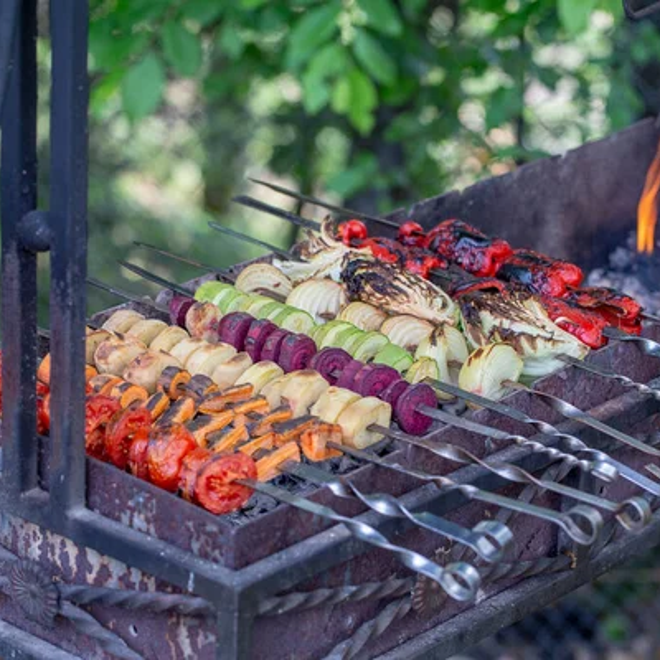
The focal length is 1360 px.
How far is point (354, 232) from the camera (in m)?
3.752
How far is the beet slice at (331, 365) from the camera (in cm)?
302.3
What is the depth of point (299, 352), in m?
3.068
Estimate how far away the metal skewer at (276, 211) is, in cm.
391.4
